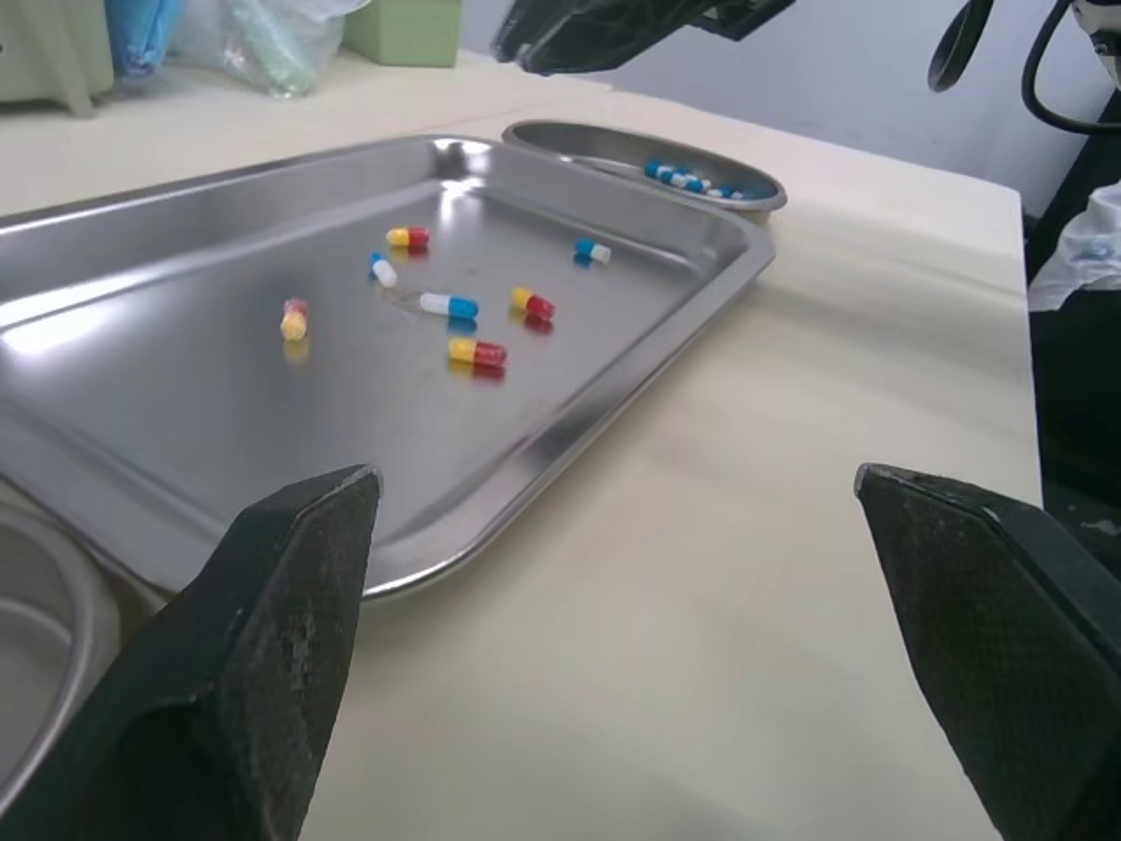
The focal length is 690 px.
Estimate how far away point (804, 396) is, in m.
0.25
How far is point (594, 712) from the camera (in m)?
0.13
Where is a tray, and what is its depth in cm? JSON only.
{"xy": [608, 149], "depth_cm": 47.6}
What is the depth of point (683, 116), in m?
0.66
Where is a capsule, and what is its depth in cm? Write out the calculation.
Pixel: (468, 351)
Endpoints: (450, 347), (506, 358)
Apparent size = √((506 - 450)² + (358 - 347)²) = 57 px
Physical size ≈ 2.0 cm
Depth = focal length · physical size / apparent size = 690 · 2.0 / 57 = 24.2 cm
